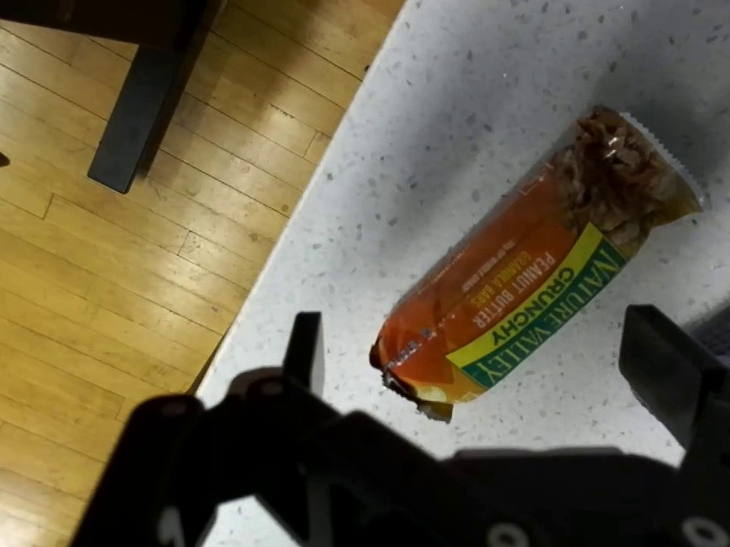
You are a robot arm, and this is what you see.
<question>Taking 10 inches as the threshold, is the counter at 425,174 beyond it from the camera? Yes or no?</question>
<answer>No.</answer>
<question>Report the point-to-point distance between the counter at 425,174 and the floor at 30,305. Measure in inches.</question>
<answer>That's roughly 45.0 inches.</answer>
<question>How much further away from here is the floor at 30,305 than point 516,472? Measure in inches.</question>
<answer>40.0 inches, approximately.</answer>
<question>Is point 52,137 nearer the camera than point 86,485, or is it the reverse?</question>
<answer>Point 52,137, by the look of it.</answer>
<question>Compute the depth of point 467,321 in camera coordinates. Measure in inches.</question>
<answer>Point 467,321 sits about 7.1 inches away.</answer>
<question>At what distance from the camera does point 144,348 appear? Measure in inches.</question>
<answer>I'd say 45.1 inches.</answer>
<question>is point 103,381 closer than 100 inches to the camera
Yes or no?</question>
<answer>Yes.</answer>
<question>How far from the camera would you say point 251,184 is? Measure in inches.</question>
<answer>41.2 inches from the camera.</answer>
